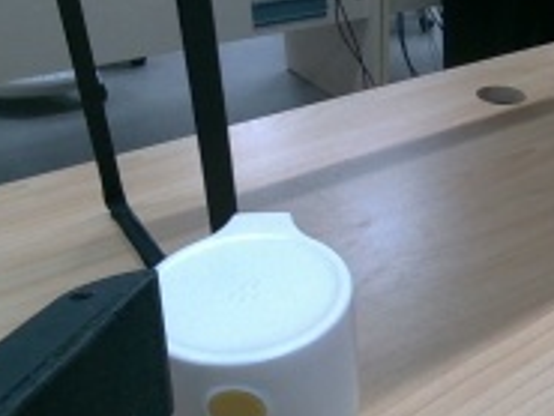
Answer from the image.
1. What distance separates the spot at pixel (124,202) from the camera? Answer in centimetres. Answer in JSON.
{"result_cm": 51.9}
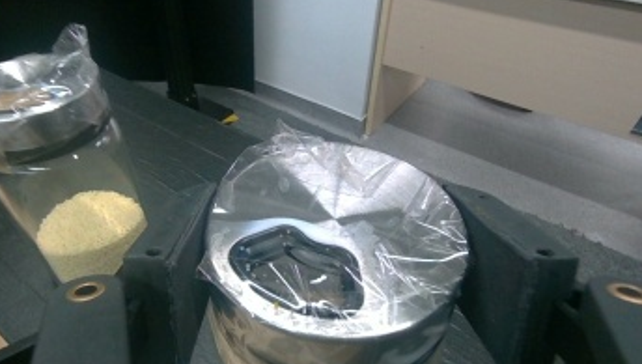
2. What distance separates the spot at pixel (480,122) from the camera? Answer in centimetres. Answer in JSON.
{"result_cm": 192.4}
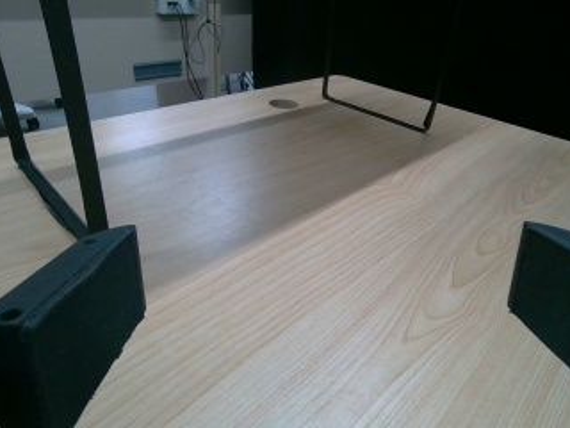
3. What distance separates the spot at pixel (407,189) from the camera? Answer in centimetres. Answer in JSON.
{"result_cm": 44.6}
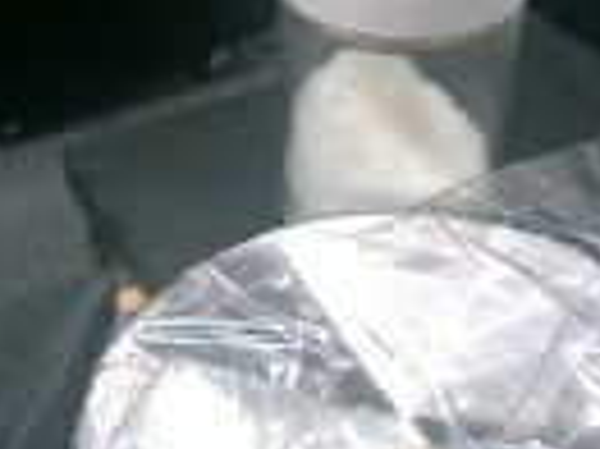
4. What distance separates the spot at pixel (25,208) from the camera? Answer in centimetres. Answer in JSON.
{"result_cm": 164.5}
